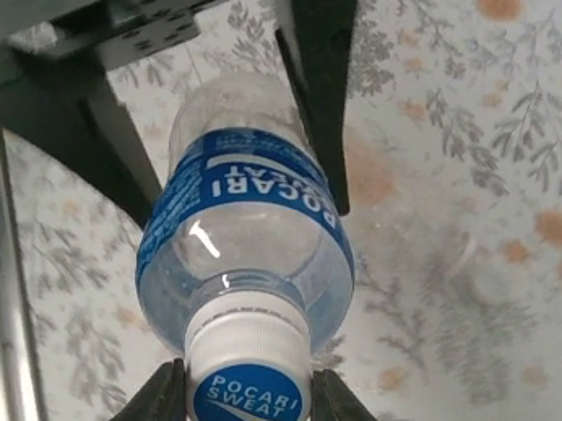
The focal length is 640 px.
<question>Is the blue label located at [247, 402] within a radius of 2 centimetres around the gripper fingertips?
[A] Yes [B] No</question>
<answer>[B] No</answer>
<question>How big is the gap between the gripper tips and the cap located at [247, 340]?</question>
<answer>0.016 metres.</answer>
